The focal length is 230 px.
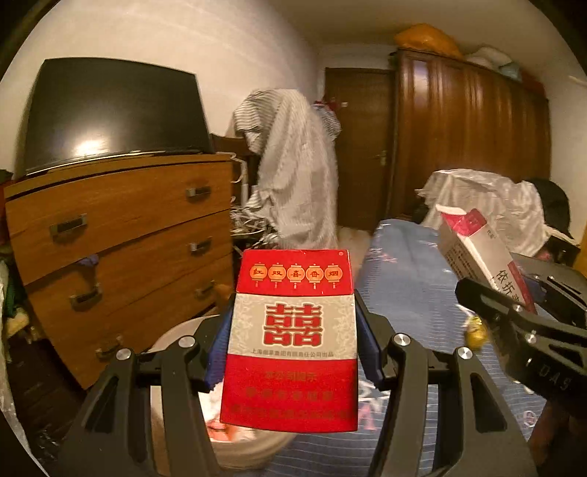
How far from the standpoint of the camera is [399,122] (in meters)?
1.71

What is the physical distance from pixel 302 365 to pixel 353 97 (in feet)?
9.14

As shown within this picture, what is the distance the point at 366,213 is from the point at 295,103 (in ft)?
5.34

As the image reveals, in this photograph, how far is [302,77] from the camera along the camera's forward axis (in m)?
1.87

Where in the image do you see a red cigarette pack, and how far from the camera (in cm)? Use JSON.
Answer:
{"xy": [291, 342], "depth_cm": 7.9}

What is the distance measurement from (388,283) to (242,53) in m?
1.54

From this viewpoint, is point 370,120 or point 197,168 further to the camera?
point 370,120

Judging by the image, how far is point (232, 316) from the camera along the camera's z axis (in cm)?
8.8

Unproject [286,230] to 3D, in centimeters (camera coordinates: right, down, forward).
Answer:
(-3.6, -4.1, 114.4)

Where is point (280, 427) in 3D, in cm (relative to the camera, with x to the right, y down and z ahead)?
(-0.5, 6.7, 6.0)

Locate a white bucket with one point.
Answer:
(171, 336)

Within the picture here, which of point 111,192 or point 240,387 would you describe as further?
point 111,192

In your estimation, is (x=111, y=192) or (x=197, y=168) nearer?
(x=111, y=192)

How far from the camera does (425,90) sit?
1478mm

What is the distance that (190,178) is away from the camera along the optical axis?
23.60 inches

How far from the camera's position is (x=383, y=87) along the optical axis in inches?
78.29

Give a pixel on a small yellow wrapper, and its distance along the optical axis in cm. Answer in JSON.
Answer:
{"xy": [475, 330], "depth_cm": 31.8}

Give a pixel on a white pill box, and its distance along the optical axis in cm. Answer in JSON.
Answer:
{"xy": [480, 253], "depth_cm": 11.4}

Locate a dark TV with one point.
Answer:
(109, 114)

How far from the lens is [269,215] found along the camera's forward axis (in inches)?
45.33

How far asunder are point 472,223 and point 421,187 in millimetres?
1978

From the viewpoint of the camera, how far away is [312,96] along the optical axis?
2.15m
